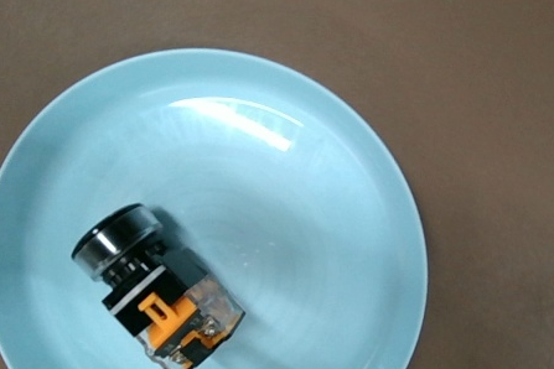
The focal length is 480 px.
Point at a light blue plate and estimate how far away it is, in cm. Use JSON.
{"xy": [299, 175], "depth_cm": 20.7}
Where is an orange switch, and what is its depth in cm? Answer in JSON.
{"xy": [159, 292], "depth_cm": 18.3}
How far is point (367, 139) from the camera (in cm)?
19.3
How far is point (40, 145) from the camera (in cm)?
19.8
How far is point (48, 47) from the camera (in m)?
0.206
